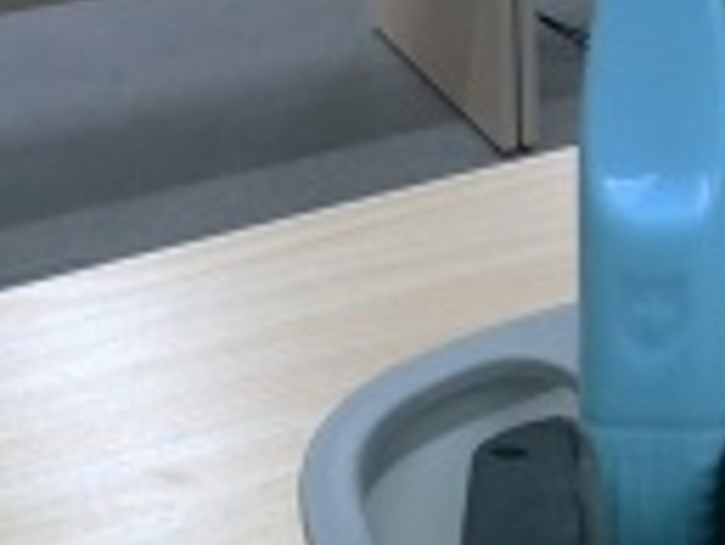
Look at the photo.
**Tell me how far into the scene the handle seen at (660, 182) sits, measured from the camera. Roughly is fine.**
Roughly 0.10 m from the viewpoint.

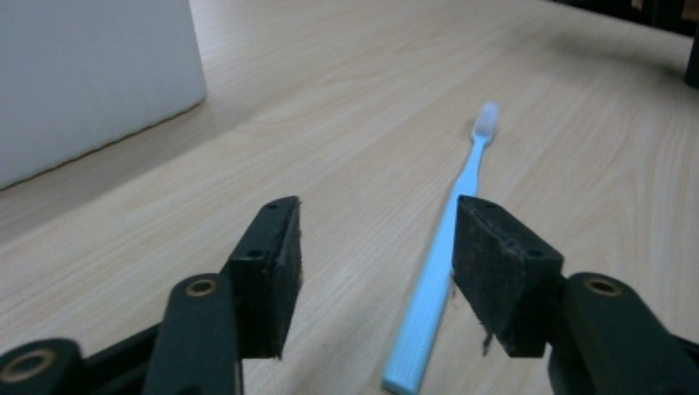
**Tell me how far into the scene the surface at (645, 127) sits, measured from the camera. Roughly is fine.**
Roughly 0.25 m from the viewpoint.

